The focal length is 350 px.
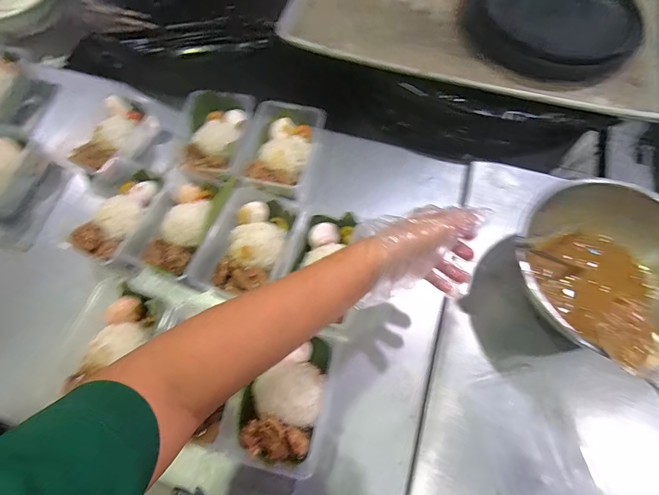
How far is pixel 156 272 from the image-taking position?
55.9 cm

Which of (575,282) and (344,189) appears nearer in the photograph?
(575,282)

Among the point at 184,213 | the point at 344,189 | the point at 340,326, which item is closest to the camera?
the point at 340,326

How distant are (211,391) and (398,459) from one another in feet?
1.00

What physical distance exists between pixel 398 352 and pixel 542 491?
0.23 meters

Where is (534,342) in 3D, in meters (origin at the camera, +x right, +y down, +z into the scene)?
(0.284, 0.132, 0.484)

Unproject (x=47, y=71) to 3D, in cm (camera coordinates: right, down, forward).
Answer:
(-60.4, -37.7, 74.7)

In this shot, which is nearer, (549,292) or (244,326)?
(244,326)

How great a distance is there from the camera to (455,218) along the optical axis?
343 mm

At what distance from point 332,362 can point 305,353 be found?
0.127 feet

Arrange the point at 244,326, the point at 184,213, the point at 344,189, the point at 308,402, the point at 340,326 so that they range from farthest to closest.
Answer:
the point at 344,189
the point at 184,213
the point at 340,326
the point at 308,402
the point at 244,326

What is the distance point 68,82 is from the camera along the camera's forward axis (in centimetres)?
73.1

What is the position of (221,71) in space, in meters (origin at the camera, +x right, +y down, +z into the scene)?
(-0.239, -0.388, 0.771)

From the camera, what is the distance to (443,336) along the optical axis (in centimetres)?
49.6

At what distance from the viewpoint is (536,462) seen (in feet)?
1.42

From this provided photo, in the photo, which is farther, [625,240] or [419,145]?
[419,145]

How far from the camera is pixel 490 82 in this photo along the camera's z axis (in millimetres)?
577

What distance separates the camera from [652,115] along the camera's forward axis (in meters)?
0.54

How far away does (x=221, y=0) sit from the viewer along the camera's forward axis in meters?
0.96

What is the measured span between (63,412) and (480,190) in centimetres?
59.8

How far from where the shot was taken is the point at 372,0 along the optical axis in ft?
2.13

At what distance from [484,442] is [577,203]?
386mm

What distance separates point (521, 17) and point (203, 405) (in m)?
0.73
